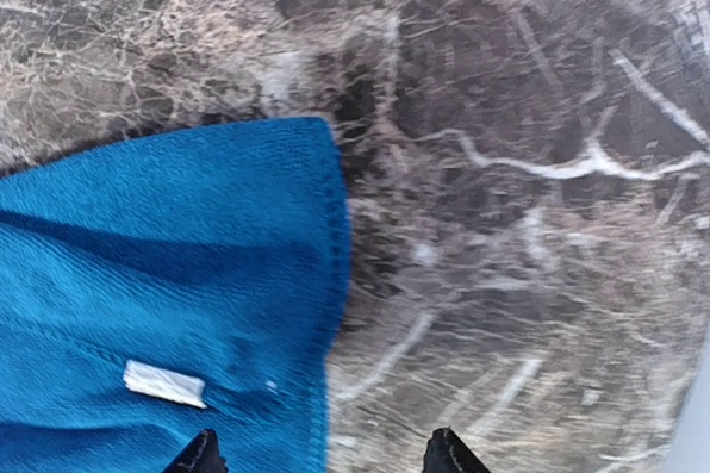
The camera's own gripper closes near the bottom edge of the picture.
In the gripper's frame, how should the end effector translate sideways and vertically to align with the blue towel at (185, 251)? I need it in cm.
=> 4.0 cm left and 3.7 cm up
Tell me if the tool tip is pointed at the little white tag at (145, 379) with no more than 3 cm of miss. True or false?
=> false
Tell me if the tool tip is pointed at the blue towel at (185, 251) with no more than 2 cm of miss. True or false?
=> false
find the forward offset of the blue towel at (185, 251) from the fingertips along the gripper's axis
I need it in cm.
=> roughly 3.7 cm
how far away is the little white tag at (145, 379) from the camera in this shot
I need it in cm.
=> roughly 11.2 cm
